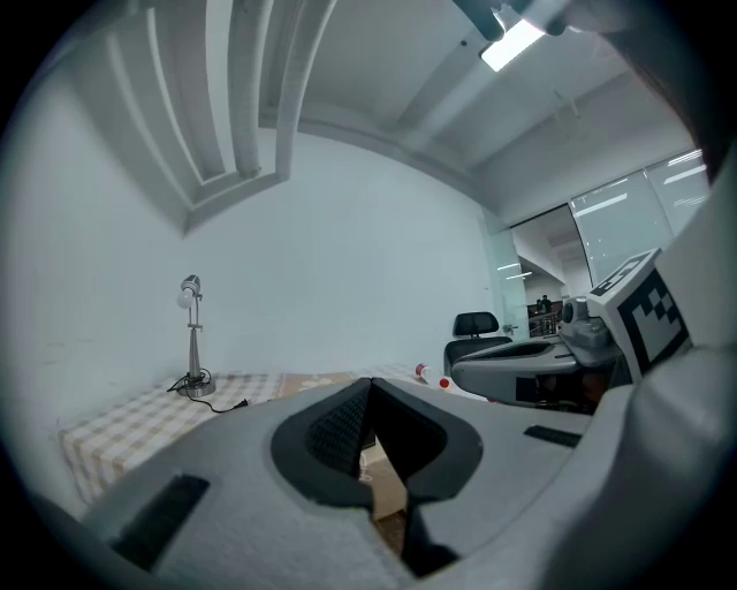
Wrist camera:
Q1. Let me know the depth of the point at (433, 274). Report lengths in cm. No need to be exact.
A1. roughly 125 centimeters

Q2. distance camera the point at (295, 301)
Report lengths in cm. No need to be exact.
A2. roughly 83 centimeters

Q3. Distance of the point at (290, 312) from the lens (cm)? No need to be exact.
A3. roughly 82 centimeters

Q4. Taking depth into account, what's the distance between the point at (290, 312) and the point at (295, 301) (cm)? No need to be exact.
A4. roughly 6 centimeters

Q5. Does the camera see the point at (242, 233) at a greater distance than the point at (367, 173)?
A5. no

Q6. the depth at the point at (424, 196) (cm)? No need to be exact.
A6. roughly 138 centimeters

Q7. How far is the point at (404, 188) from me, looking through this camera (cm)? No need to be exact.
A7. roughly 130 centimeters

